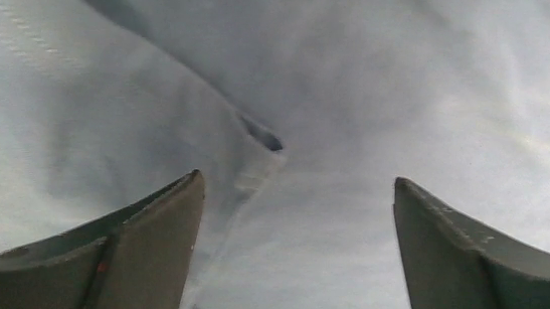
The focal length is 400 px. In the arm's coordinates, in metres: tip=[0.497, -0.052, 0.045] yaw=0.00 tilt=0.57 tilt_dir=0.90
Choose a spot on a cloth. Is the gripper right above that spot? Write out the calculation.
Cloth: pixel (329, 36)
Going straight down, the gripper lands at: (275, 149)
Error right in the image ~ 0.023 m
Error up in the image ~ 0.048 m
Image right, in the arm's axes = (cos(yaw), sin(yaw)) = (cos(0.00), sin(0.00)) = (1.000, 0.000)
Image up, in the arm's axes = (-sin(yaw), cos(yaw)) = (0.000, 1.000)
Move = error right * image right + error up * image up = 0.023 * (1.000, 0.000) + 0.048 * (0.000, 1.000) = (0.023, 0.048) m
Target = tip + move = (0.497, -0.052) + (0.023, 0.048) = (0.520, -0.004) m
Distance to move = sqrt(0.023**2 + 0.048**2) = 0.053 m
Lined up (within 0.02 m)? 0.053 >= 0.02, so no
